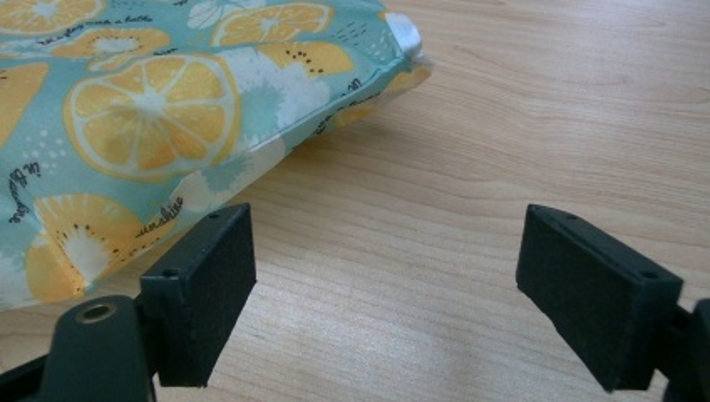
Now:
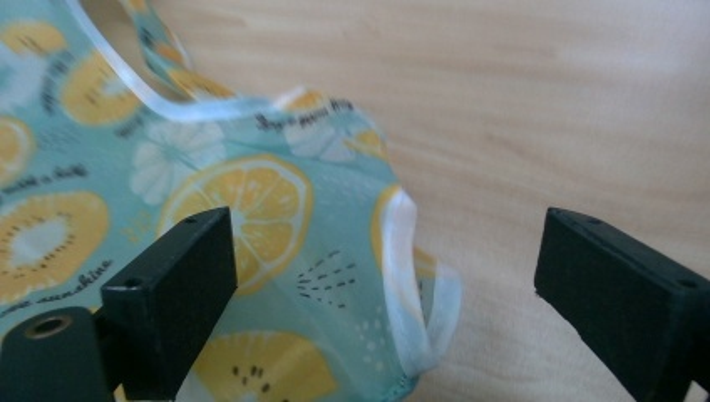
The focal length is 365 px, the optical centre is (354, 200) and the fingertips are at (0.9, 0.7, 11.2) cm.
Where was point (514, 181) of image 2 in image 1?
[473, 71]
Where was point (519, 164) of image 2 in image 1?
[477, 63]
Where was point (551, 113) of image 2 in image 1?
[501, 36]
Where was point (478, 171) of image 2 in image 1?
[447, 65]
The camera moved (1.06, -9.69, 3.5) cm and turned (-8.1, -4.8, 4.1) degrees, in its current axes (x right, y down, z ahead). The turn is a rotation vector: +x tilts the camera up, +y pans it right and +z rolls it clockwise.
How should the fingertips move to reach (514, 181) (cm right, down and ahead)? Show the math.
In image 1: (473, 71)
Lens distortion: small
With the camera's turn undone = (473, 71) rotated by (8.1, 4.8, -4.1) degrees = (505, -6)
Parallax in y = -6 - 181 = -187 px
Pixels from centre = -6 - 200 = -206 px
Depth = (focal length * move down - pixels from centre * move ahead) / parallax = (365 * (-9.69) - (-206) * 3.5) / (-187) = (-3536.85 - (-721)) / (-187) = -2815.85 / (-187) = 15.1 cm
Right of the camera = (x - centre x) * depth / focal length = (514 - 354) * 15.1 / 365 = 6.6 cm
Down from the camera = (y - centre y) * depth / focal length = (181 - 200) * 15.1 / 365 = -0.8 cm
From the fingertips = (right, down, depth) - fingertips = (6.6, -0.8, 15.1) - (0.9, 0.7, 11.2) = (5.7, -1.5, 3.9) cm
Between the fingers? no
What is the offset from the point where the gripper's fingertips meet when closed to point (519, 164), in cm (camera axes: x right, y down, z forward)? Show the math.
In image 1: (477, 63)
Lens distortion: small
With the camera's turn undone = (477, 63) rotated by (8.1, 4.8, -4.1) degrees = (509, -16)
Parallax in y = -16 - 164 = -180 px
Pixels from centre = -16 - 200 = -216 px
Depth = (focal length * move down - pixels from centre * move ahead) / parallax = (365 * (-9.69) - (-216) * 3.5) / (-180) = (-3536.85 - (-756)) / (-180) = -2780.85 / (-180) = 15.4 cm
Right of the camera = (x - centre x) * depth / focal length = (519 - 354) * 15.4 / 365 = 7.0 cm
Down from the camera = (y - centre y) * depth / focal length = (164 - 200) * 15.4 / 365 = -1.5 cm
From the fingertips = (right, down, depth) - fingertips = (7.0, -1.5, 15.4) - (0.9, 0.7, 11.2) = (6.1, -2.2, 4.2) cm
Between the fingers? no
